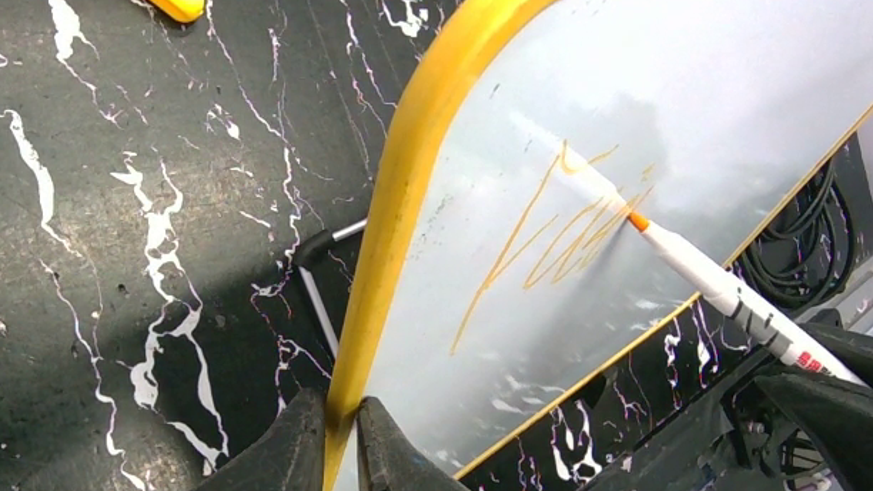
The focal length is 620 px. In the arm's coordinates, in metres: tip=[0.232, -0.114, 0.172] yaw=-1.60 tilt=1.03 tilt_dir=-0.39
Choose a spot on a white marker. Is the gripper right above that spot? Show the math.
White marker: pixel (731, 296)
Where the gripper would land: (171, 383)
Error right in the picture ≈ 0.110 m
Error up in the picture ≈ 0.028 m
Picture right, in the arm's axes = (cos(yaw), sin(yaw)) = (cos(-1.60), sin(-1.60)) = (-0.029, -1.000)
Picture up, in the arm's axes = (-sin(yaw), cos(yaw)) = (1.000, -0.029)
Move = error right · picture right + error up · picture up = 0.110 · (-0.029, -1.000) + 0.028 · (1.000, -0.029) = (0.025, -0.111) m
Goal = tip + move = (0.232, -0.114) + (0.025, -0.111) = (0.257, -0.225) m
Distance to move = √(0.025² + (-0.111)²) = 0.114 m
Lined up (within 0.02 m)? 0.114 ≥ 0.02, so no
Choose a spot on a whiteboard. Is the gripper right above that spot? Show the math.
Whiteboard: pixel (659, 96)
Where the gripper would land: (171, 383)
Error right in the picture ≈ 0.038 m
Error up in the picture ≈ 0.061 m
Picture right, in the arm's axes = (cos(yaw), sin(yaw)) = (cos(-1.60), sin(-1.60)) = (-0.029, -1.000)
Picture up, in the arm's axes = (-sin(yaw), cos(yaw)) = (1.000, -0.029)
Move = error right · picture right + error up · picture up = 0.038 · (-0.029, -1.000) + 0.061 · (1.000, -0.029) = (0.060, -0.040) m
Goal = tip + move = (0.232, -0.114) + (0.060, -0.040) = (0.292, -0.154) m
Distance to move = √(0.060² + (-0.040)²) = 0.072 m
Lined up (within 0.02 m)? 0.072 ≥ 0.02, so no
